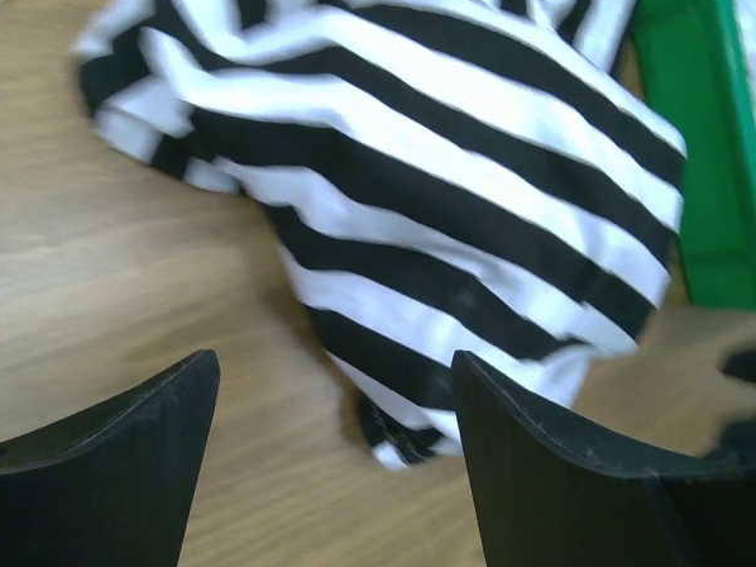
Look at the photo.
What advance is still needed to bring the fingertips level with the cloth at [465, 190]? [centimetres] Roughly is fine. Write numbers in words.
Seven centimetres

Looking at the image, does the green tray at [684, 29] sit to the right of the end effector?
Yep

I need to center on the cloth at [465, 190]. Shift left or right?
Right

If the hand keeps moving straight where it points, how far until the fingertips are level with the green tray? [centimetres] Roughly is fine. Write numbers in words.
Twenty-one centimetres

